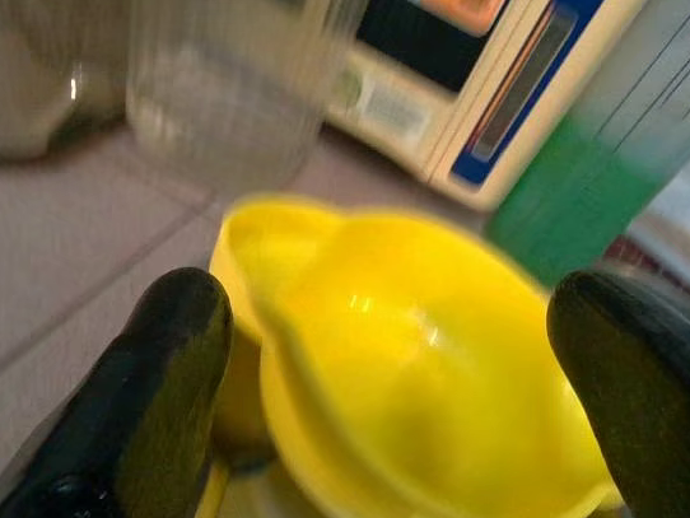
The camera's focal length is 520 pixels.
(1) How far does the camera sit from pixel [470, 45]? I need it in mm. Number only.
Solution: 227
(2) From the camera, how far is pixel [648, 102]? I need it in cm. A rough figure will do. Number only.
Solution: 21
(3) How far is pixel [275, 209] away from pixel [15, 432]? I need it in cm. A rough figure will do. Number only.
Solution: 10
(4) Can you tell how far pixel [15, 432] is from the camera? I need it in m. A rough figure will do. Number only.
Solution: 0.15
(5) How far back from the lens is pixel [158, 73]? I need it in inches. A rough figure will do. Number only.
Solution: 9
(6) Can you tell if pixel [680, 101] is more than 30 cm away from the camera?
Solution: no
